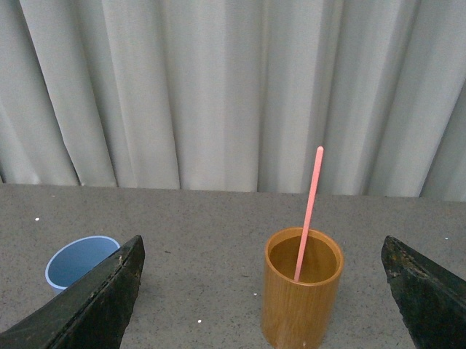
Input: Please estimate the fingertips' distance from the cup at (296, 308).
Options: 12.5cm | 40.1cm | 22.4cm | 7.0cm
Output: 22.4cm
